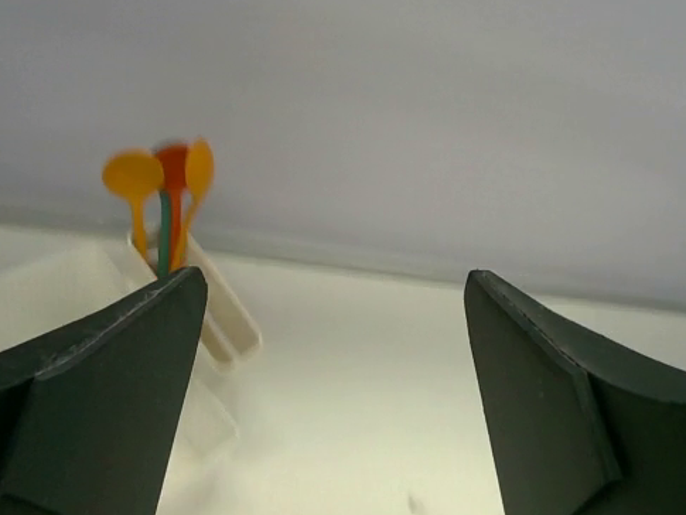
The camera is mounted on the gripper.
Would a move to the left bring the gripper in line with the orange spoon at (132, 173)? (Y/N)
Y
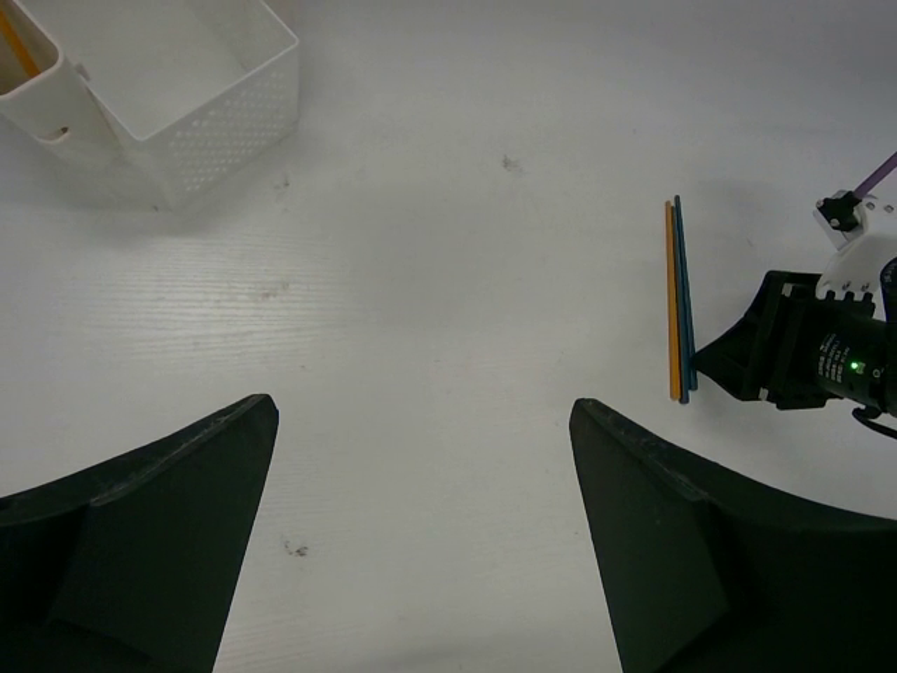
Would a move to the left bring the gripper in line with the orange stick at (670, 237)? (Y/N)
N
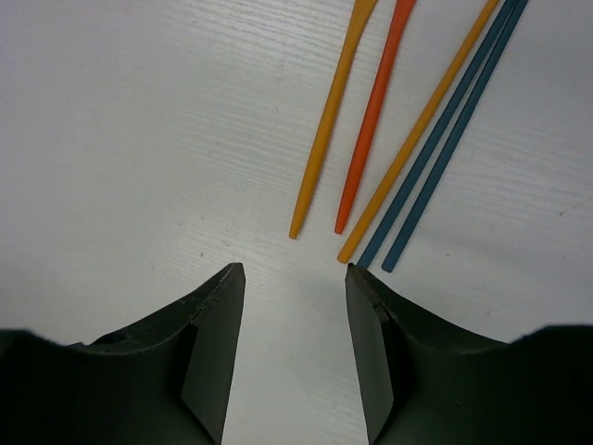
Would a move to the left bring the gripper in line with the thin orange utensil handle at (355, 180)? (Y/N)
N
